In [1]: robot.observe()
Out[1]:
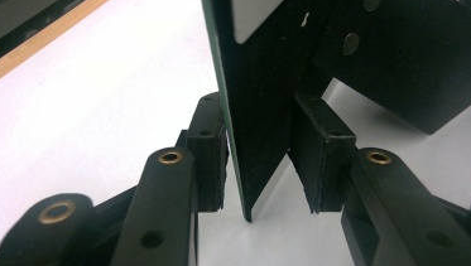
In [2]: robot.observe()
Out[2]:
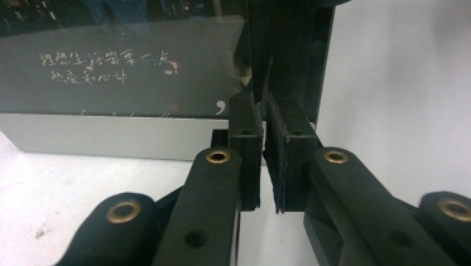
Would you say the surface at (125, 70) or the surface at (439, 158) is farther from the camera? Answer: The surface at (439, 158).
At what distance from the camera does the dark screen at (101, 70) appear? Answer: 0.104 m.
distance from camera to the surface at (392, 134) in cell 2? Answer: 0.132 m.
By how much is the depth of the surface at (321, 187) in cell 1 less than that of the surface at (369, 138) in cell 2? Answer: 0.054 m.
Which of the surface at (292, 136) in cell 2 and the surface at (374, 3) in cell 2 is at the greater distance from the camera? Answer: The surface at (374, 3) in cell 2.
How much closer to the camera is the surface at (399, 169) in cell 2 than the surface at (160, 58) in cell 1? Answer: 0.140 m.
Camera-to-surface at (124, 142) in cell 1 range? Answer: 0.210 m.
